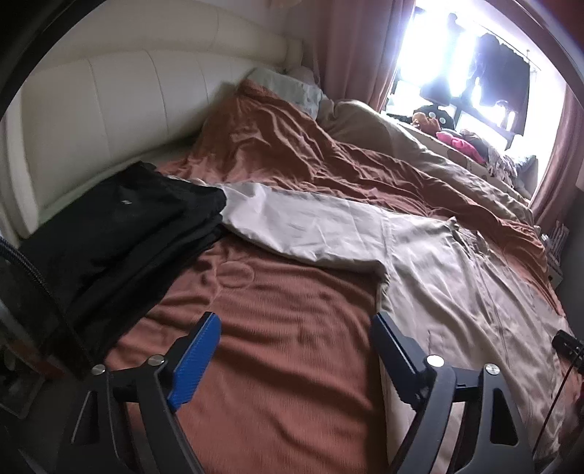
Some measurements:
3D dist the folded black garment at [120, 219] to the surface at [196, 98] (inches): 25.6
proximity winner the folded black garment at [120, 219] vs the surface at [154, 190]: folded black garment at [120, 219]
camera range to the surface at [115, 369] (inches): 6.7
